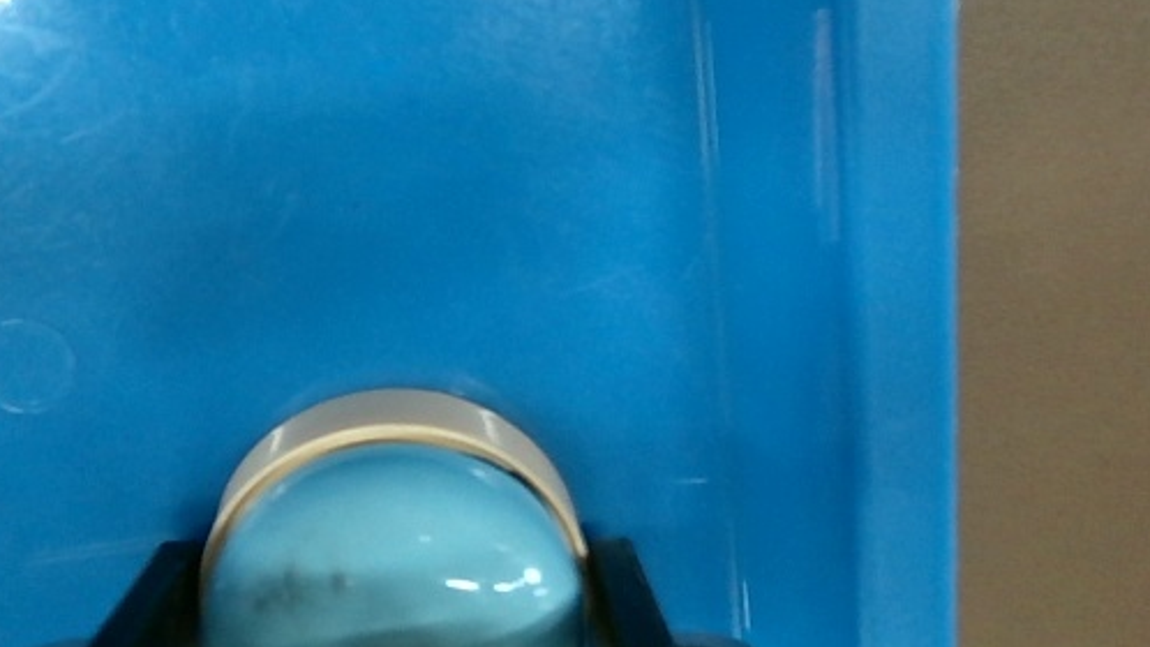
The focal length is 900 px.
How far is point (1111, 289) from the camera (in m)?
0.150
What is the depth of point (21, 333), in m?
0.143
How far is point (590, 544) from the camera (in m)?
0.150
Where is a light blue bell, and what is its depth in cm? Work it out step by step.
Pixel: (398, 581)
Opposite edges: (202, 593), (587, 593)
Apparent size = 587 - 202 = 385 px
Physical size ≈ 5.9 cm
Depth = focal length * physical size / apparent size = 900 * 5.9 / 385 = 13.8 cm
